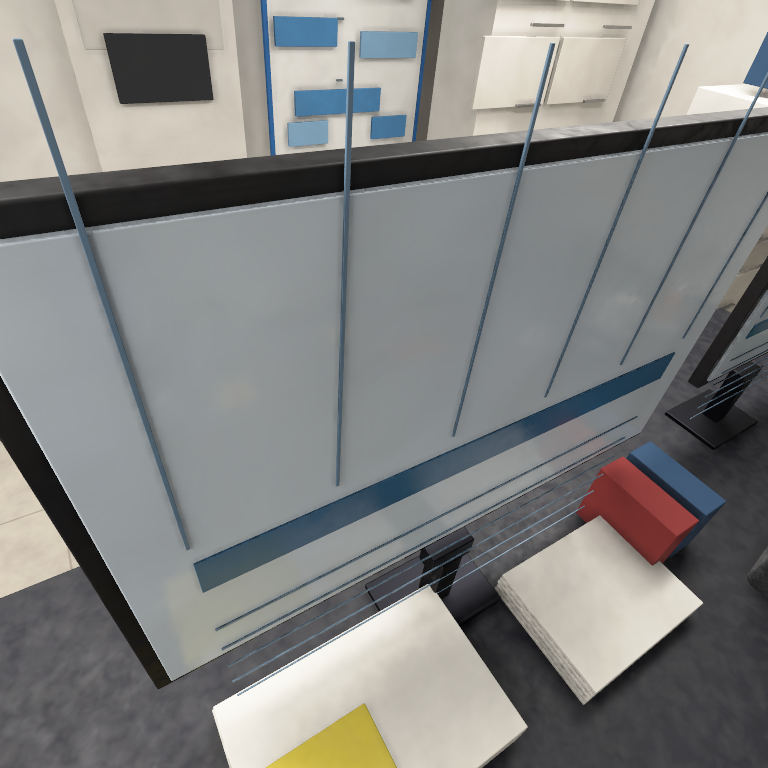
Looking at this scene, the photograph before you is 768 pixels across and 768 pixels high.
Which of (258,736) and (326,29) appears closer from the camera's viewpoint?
(258,736)

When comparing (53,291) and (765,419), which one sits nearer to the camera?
(53,291)

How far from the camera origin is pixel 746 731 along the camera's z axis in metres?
1.151

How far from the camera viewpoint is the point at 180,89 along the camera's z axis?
122.40 inches

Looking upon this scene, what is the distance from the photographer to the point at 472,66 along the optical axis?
3440mm

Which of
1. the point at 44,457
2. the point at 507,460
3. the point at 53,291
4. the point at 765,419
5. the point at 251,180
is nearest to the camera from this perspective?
the point at 53,291

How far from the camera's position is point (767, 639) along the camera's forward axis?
131.7 centimetres

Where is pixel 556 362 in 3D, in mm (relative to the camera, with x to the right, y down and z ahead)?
(292, -36, 847)

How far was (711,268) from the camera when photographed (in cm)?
94.6

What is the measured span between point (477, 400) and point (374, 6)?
12.261 feet

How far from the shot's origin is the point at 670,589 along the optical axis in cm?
132.3

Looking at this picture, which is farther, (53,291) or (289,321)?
(289,321)

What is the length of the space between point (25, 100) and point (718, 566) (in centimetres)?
399.6

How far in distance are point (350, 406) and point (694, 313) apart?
818 millimetres

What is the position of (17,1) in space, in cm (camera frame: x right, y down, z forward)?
(-192.6, -201.0, 262.7)

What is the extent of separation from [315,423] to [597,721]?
1.063 metres

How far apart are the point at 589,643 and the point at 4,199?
1.367 meters

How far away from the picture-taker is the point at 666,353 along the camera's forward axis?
1.092m

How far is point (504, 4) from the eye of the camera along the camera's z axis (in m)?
3.147

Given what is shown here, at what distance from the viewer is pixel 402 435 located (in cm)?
73.2

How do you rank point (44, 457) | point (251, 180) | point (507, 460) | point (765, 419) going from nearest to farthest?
point (251, 180) → point (44, 457) → point (507, 460) → point (765, 419)

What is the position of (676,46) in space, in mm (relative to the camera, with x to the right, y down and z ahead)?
(2266, -2614, 3873)

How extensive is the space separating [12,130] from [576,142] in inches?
140.68
